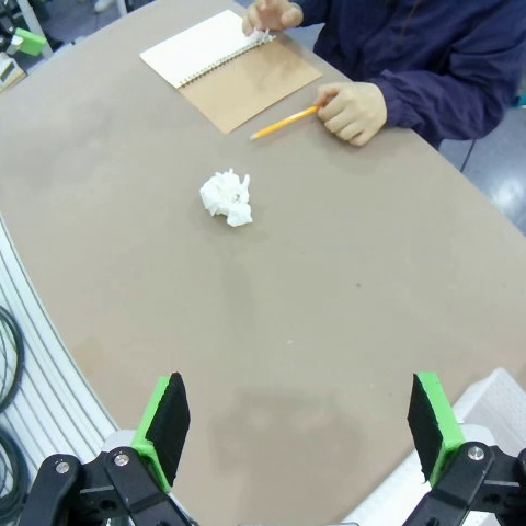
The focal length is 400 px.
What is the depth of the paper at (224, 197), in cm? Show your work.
True span ≈ 6.3 cm
Edge pixels: (202, 199), (249, 196)
Apparent span = √((249 − 202)² + (199 − 196)²) = 47 px
Distance from the camera = focal length × true span ÷ apparent span = 400 × 6.3 ÷ 47 = 53.6 cm
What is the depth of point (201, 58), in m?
0.62
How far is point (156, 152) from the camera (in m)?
0.55
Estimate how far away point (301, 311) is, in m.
0.49
